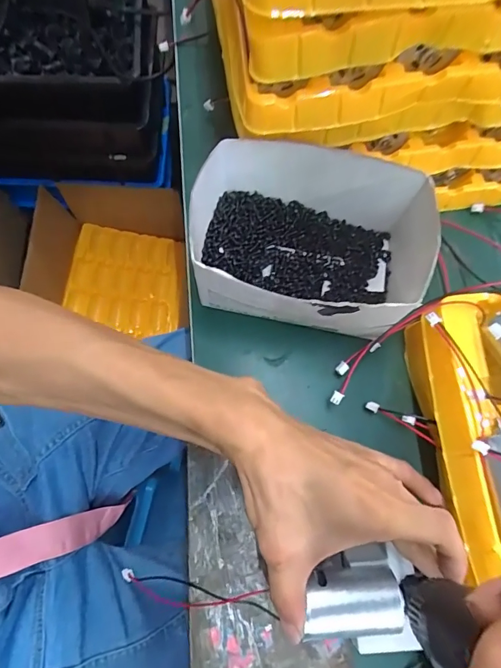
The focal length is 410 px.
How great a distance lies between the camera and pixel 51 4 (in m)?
0.63

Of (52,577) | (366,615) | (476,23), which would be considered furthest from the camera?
(52,577)

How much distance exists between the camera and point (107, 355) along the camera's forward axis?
0.772ft

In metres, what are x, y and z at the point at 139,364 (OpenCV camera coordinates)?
(-0.064, 0.017, 0.240)

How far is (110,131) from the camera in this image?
69.5cm

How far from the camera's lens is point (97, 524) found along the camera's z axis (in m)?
0.42

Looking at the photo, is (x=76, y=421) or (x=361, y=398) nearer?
(x=361, y=398)

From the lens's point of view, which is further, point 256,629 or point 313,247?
point 313,247

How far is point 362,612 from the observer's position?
0.772 feet

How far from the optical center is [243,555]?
0.875 feet

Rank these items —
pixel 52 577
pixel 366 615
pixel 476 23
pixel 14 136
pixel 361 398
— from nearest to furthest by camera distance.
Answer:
pixel 476 23 < pixel 366 615 < pixel 361 398 < pixel 52 577 < pixel 14 136

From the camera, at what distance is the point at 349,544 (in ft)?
0.71

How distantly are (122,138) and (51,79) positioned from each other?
128mm

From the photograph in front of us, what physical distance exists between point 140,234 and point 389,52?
842 millimetres

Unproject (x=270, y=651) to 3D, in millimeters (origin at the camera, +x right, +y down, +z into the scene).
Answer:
(12, 194, 252)

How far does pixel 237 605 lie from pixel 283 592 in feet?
0.19

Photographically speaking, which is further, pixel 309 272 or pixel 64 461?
pixel 64 461

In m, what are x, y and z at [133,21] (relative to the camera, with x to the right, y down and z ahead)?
(-0.179, -0.480, 0.638)

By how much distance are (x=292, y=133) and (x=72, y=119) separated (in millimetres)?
565

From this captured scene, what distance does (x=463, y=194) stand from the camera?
338 millimetres

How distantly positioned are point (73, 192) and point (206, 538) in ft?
2.66

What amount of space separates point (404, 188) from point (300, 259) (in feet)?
0.29

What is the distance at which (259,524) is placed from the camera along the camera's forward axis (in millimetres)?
221
